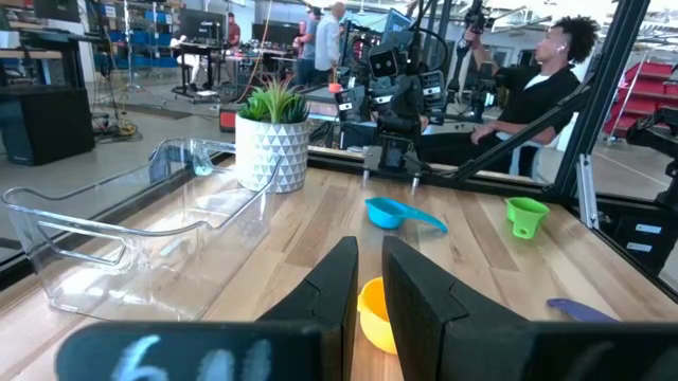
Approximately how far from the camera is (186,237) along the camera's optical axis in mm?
265

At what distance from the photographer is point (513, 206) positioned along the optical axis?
576mm

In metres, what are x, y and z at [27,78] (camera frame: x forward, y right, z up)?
(2.870, -2.651, 0.971)

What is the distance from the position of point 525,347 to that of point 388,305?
0.200 feet

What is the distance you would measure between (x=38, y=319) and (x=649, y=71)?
586.3 cm

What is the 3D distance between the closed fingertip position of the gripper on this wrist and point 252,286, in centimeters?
29.3

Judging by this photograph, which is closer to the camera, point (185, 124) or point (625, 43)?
point (625, 43)

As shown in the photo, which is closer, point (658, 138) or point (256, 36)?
point (658, 138)

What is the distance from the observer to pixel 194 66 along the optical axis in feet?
15.36

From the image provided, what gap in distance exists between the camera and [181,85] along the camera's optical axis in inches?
188.26

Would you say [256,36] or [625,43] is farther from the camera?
[256,36]

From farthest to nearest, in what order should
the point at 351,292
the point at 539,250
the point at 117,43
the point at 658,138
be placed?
the point at 117,43
the point at 658,138
the point at 539,250
the point at 351,292

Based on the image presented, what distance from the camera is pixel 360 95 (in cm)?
57.5

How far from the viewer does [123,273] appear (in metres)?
0.28

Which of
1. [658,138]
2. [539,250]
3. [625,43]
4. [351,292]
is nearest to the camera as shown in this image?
[351,292]

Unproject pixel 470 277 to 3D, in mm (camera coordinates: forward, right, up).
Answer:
(431, 163, -106)

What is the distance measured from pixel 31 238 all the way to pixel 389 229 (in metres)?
0.41

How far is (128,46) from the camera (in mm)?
4089

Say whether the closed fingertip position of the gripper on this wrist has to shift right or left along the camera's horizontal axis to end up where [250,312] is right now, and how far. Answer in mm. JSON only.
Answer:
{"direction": "left", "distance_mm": 99}

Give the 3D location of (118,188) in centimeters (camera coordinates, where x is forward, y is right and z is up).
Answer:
(52.7, -34.5, 0.8)

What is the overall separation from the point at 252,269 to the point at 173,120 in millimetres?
4590

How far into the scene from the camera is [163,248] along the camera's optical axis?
0.27 metres

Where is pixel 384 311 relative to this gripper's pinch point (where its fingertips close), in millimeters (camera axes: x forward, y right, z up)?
(224, 31, -96)

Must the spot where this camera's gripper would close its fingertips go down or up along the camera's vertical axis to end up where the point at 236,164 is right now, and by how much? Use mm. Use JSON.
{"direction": "up", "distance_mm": 72}

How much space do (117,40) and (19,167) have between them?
2.14m

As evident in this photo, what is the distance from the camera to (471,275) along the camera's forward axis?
0.44 m

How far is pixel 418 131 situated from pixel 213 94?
186.04 inches
